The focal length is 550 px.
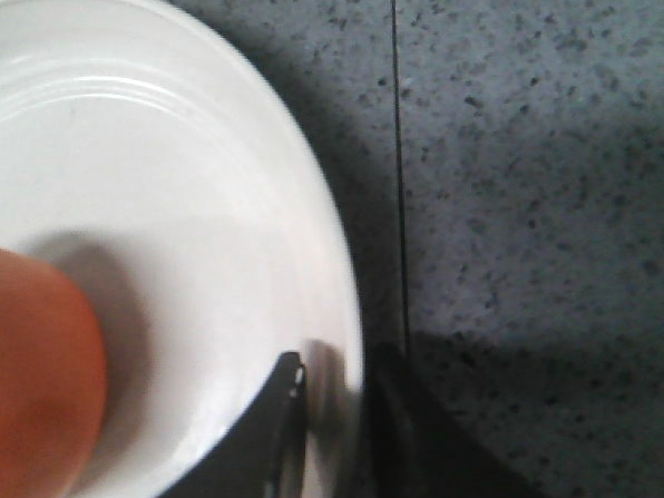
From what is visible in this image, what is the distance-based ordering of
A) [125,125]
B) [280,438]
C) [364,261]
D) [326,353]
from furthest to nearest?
[125,125] → [364,261] → [326,353] → [280,438]

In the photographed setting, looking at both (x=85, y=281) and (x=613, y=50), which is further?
(x=85, y=281)

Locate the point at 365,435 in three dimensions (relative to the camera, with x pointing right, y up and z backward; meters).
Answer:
(0.008, -0.043, -0.127)

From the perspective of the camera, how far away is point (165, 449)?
138 millimetres

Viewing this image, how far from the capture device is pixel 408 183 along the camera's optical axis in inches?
5.44

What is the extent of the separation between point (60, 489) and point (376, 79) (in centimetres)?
12.6

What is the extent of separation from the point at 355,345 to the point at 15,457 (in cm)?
7.3

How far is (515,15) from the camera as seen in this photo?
0.453ft

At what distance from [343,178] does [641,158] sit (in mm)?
69

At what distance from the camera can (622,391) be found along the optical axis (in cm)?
11.5

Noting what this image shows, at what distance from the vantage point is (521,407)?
120mm

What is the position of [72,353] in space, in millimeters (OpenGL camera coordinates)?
(-59, -24, -126)

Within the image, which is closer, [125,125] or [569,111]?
[569,111]

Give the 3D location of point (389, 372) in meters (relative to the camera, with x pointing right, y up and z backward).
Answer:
(0.010, -0.022, -0.100)

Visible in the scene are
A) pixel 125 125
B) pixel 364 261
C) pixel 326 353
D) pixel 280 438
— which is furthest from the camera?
pixel 125 125

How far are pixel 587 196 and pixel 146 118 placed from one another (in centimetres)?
11.7

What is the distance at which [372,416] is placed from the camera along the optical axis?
11.1cm

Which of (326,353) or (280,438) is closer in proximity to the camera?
(280,438)

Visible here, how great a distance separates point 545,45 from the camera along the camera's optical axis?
0.441 ft

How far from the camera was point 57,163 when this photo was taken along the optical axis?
0.539ft

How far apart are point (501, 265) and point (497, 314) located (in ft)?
0.037

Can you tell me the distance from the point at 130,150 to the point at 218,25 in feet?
0.154

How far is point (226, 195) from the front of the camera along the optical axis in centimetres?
14.4
